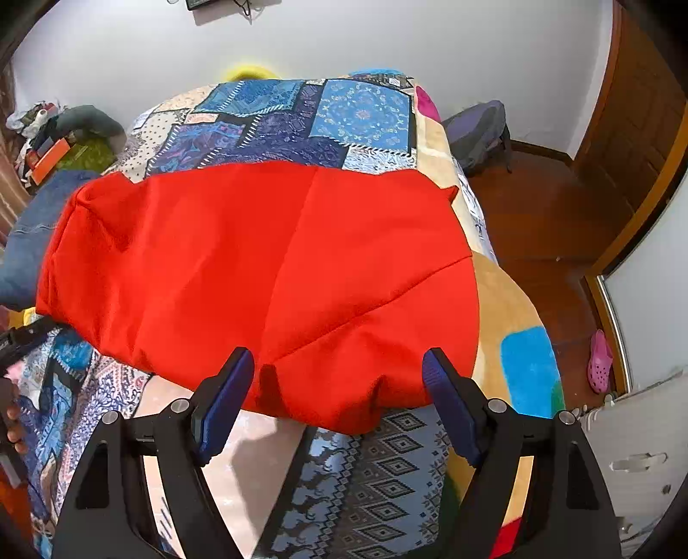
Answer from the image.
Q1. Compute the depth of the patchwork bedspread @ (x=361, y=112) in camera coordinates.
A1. Approx. 45.2 cm

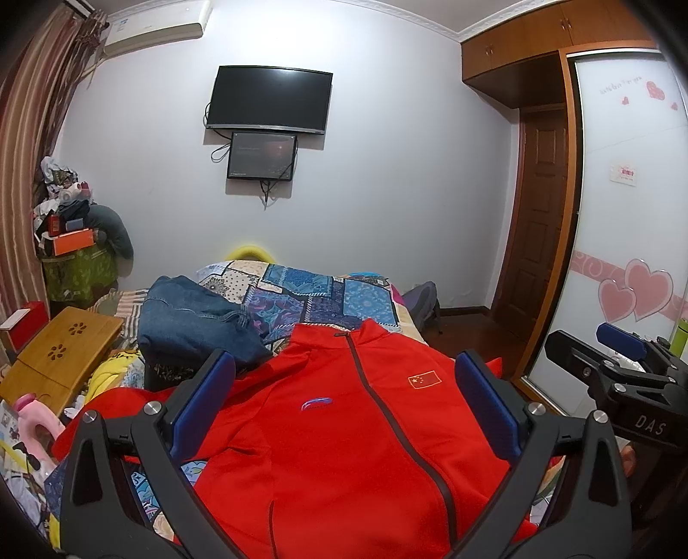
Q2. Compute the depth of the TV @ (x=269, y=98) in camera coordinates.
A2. Approx. 120.6 cm

